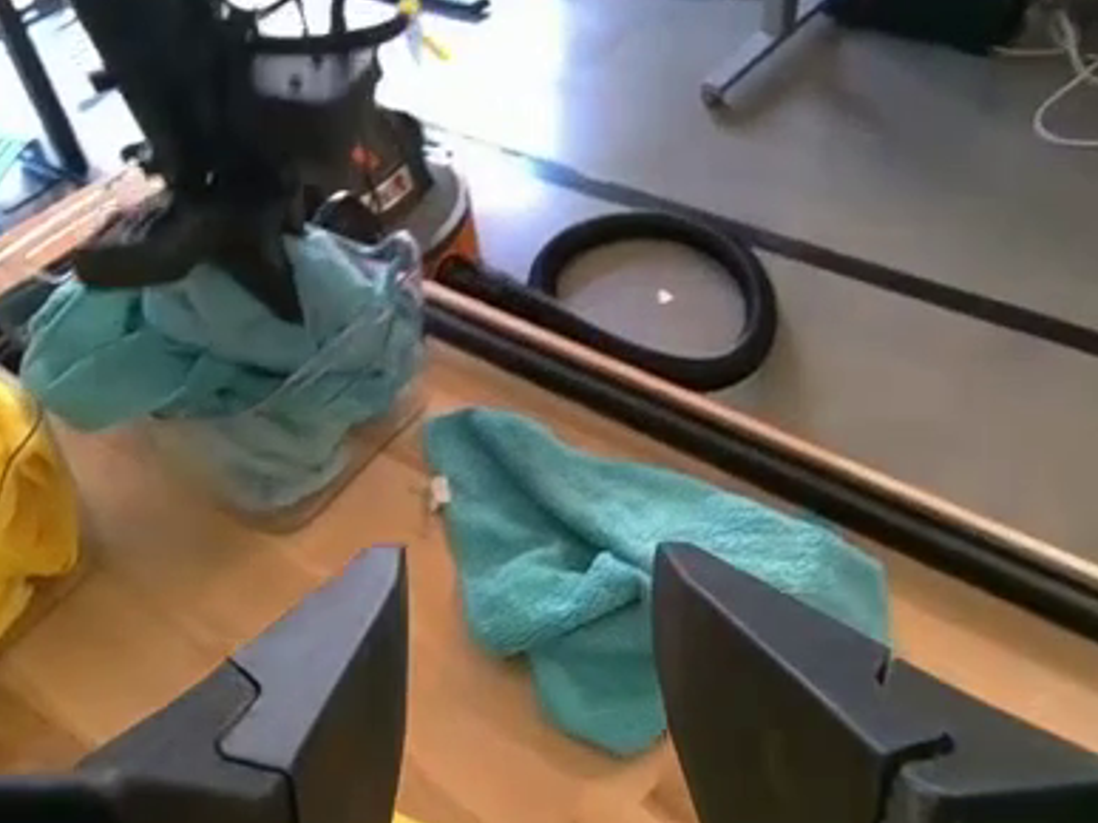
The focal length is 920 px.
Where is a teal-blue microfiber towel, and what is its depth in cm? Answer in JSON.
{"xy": [563, 517], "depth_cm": 48.9}
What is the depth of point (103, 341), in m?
0.51
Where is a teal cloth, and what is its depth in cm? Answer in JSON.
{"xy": [177, 353], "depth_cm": 50.0}
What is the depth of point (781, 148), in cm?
232.7
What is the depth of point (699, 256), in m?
2.03
